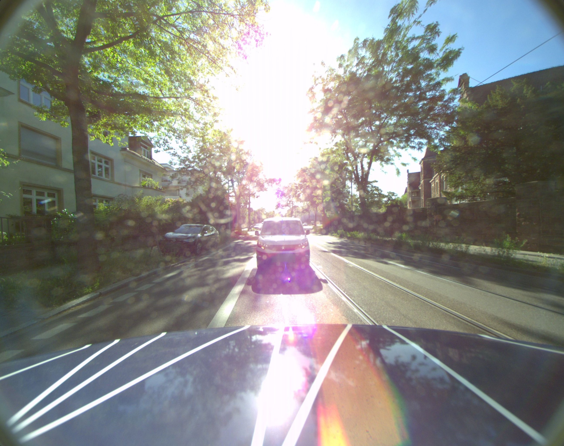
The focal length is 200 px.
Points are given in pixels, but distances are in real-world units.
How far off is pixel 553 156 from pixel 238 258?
18.1 metres

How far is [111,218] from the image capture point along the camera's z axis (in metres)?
10.6

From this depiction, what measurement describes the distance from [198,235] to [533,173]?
71.3ft

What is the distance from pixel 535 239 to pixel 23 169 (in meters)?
24.2

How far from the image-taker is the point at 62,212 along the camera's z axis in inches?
491

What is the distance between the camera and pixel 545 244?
7575mm

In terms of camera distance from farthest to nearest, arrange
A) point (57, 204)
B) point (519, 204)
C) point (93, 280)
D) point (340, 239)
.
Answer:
1. point (340, 239)
2. point (57, 204)
3. point (519, 204)
4. point (93, 280)

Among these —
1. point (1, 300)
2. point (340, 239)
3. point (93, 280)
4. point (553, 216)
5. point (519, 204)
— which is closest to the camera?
point (1, 300)

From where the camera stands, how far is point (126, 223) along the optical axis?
11.2 metres

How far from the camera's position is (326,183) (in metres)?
26.6

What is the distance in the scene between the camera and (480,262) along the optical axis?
7003mm

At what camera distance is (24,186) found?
34.6 feet

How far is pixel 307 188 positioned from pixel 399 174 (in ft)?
89.4

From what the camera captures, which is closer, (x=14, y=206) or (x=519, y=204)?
(x=519, y=204)

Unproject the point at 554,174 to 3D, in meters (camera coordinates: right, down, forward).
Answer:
(14.60, -2.70, 10.65)

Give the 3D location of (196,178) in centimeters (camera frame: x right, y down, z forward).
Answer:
(-709, -383, 1628)

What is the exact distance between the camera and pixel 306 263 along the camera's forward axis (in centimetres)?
630

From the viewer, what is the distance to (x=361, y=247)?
1307 centimetres

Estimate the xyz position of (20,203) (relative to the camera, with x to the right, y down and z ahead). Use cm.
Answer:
(-1377, -116, 1041)

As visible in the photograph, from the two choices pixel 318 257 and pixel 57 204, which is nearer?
pixel 318 257

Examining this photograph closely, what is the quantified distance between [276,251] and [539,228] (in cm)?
1030

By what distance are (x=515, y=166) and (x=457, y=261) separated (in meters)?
12.0
